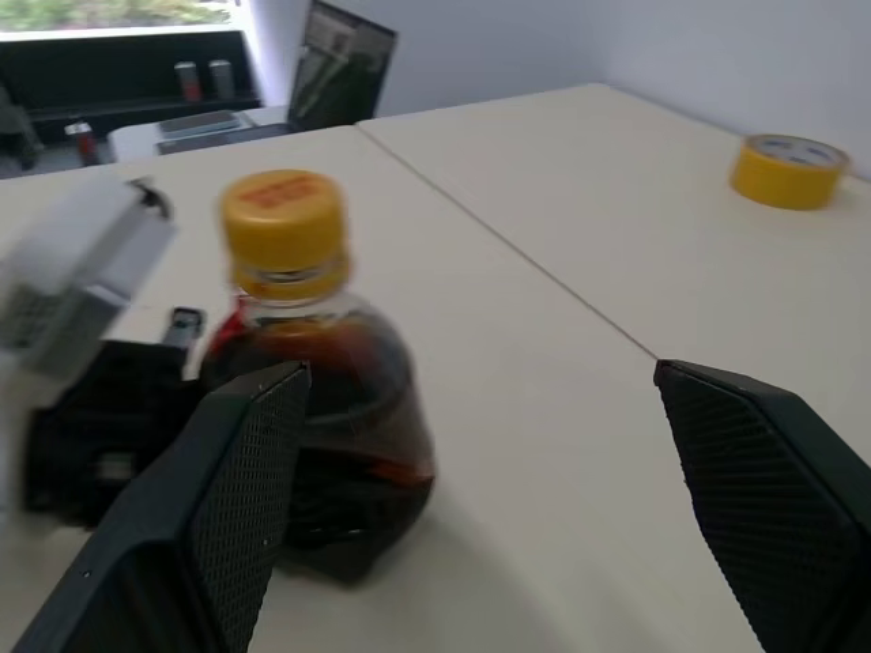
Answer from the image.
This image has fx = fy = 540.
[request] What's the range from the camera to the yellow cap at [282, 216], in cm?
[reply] 11.9
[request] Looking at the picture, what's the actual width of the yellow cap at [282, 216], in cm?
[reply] 2.7
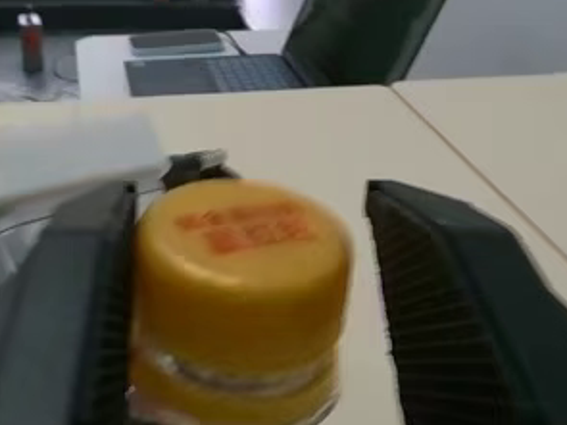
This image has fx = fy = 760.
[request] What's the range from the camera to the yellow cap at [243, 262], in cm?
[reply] 8.2
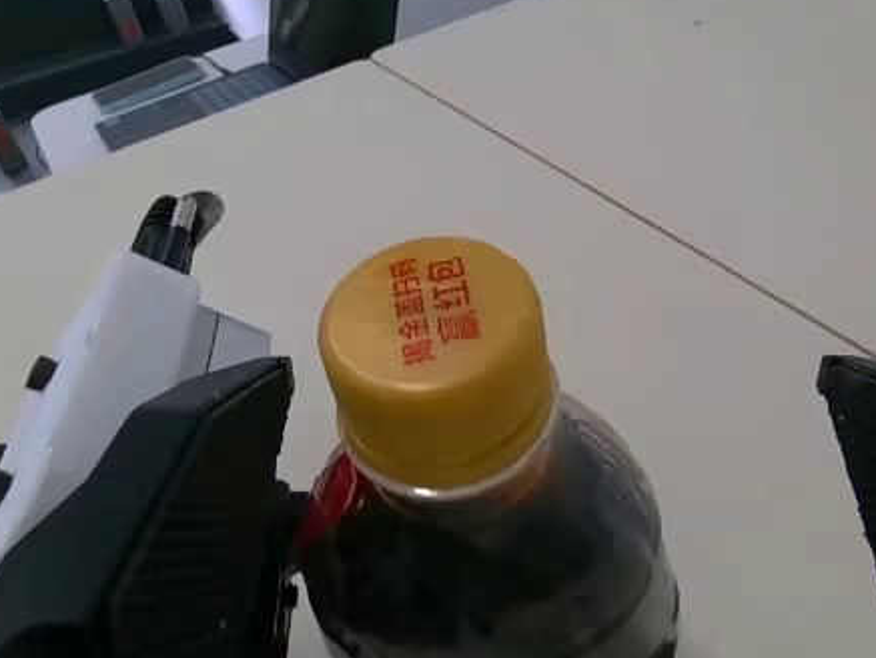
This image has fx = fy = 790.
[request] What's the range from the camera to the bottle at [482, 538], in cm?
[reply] 11.5
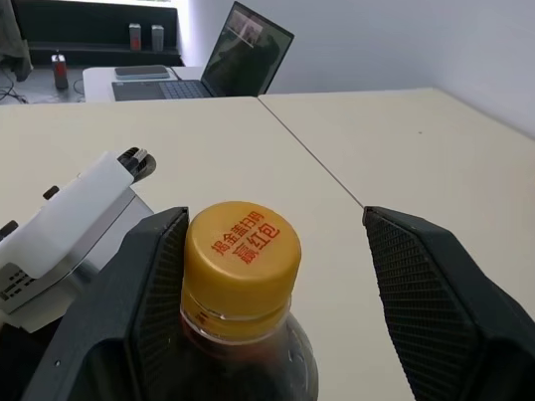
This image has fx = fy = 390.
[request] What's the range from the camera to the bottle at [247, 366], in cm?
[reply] 9.8
